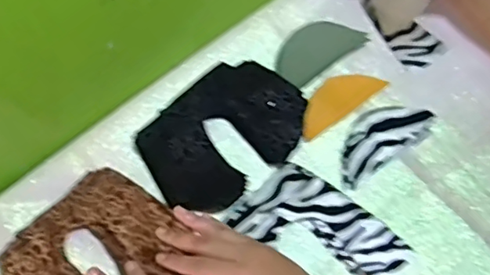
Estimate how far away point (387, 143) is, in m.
0.59
